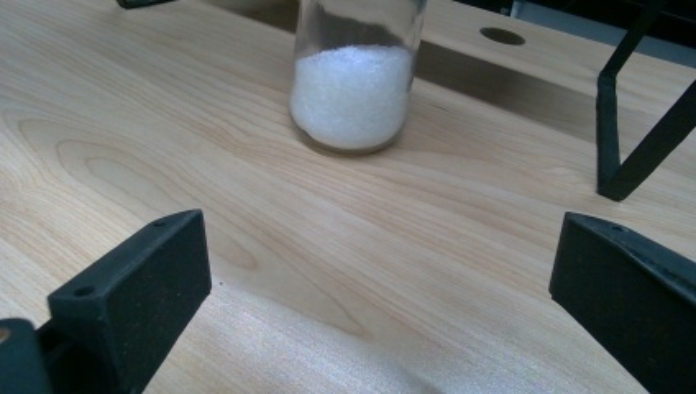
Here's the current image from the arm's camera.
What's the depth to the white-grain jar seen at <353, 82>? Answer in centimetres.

The depth is 14.3 centimetres.

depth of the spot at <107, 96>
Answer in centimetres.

Maybe 17.7 centimetres.

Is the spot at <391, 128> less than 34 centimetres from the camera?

Yes.

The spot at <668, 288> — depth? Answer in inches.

I'd estimate 2.3 inches.

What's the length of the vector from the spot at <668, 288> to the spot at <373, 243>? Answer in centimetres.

It's about 8.7 centimetres.

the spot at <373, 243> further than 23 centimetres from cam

No.

